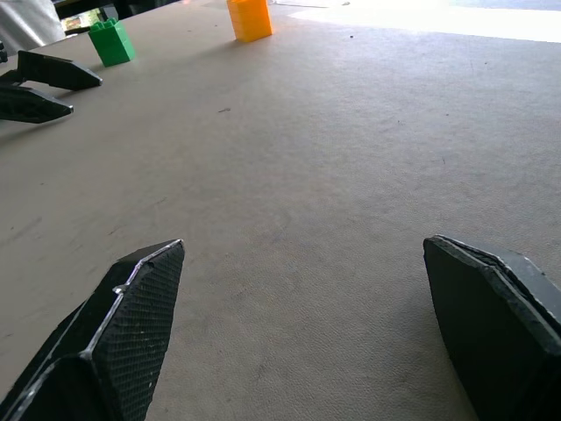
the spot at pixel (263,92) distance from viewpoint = 238 mm.
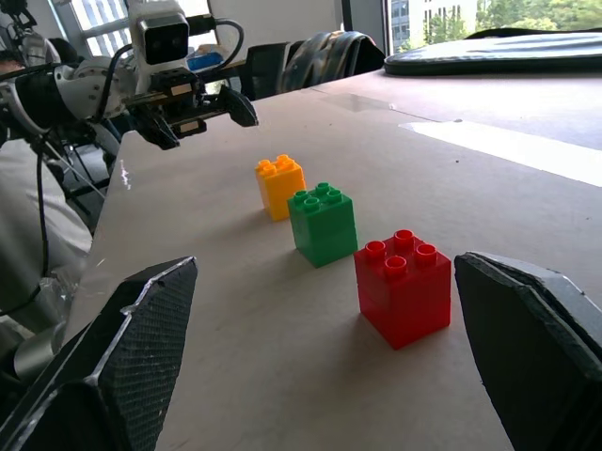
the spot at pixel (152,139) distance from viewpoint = 360 mm.
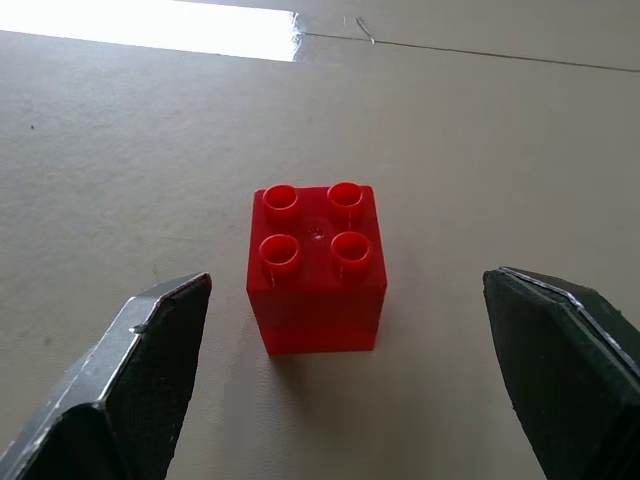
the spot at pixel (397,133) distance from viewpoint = 174 mm.
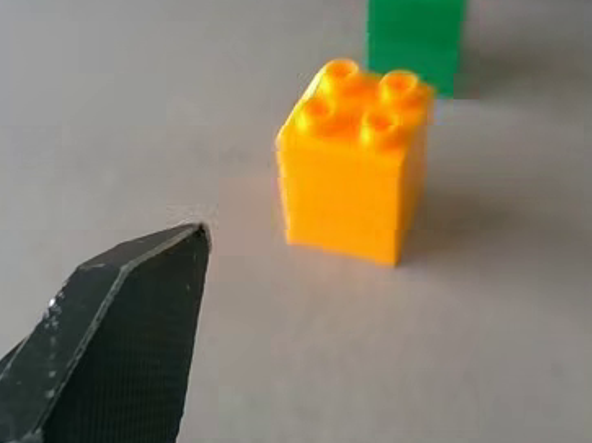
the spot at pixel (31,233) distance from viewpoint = 179 mm.
